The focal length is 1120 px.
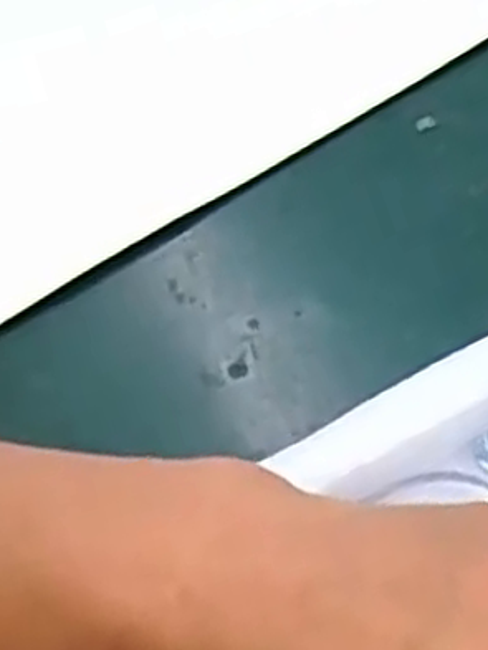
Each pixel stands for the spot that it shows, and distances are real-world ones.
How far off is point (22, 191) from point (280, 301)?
76.1 cm

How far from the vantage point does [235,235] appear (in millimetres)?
459

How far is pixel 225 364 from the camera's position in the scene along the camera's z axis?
431 millimetres

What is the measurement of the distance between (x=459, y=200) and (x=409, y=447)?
0.430 feet

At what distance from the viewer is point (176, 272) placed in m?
0.456

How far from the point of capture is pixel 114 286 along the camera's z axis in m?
0.460

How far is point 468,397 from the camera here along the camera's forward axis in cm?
35.8

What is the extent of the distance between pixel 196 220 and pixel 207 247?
16mm

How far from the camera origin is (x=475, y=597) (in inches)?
9.29

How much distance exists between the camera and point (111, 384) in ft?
1.420

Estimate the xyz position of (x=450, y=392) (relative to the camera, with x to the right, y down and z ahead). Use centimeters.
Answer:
(6.6, 2.2, 35.9)

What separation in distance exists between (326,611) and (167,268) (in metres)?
0.223

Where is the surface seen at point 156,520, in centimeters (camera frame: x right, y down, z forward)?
(-2.2, 4.9, 29.9)

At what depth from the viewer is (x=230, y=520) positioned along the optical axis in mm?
289

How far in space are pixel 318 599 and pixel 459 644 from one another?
0.042m

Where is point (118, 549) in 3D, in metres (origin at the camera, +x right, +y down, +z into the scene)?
(-0.031, 0.056, 0.294)

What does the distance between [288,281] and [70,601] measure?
18.6 centimetres

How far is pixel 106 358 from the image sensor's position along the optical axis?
0.442 m
